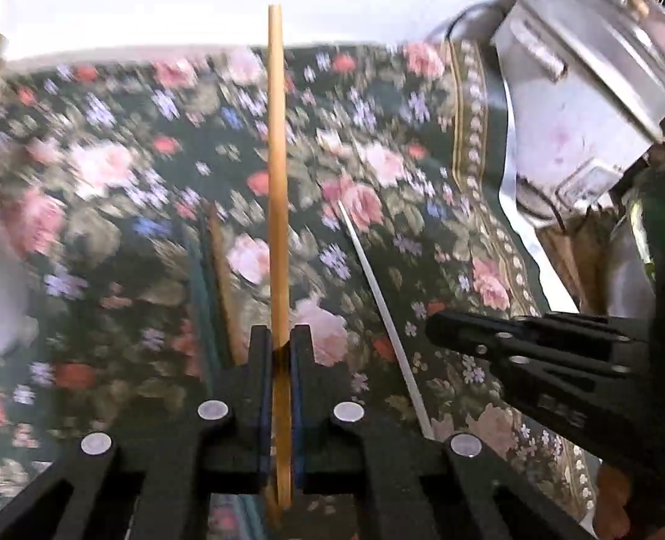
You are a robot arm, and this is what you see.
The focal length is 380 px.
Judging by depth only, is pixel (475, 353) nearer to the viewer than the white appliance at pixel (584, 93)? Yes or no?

yes

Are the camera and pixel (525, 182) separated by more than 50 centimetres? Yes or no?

no

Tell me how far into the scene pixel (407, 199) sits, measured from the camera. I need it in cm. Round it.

36

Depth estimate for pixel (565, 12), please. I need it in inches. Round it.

11

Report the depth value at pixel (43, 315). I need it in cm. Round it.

18

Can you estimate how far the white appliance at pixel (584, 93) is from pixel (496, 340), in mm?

301

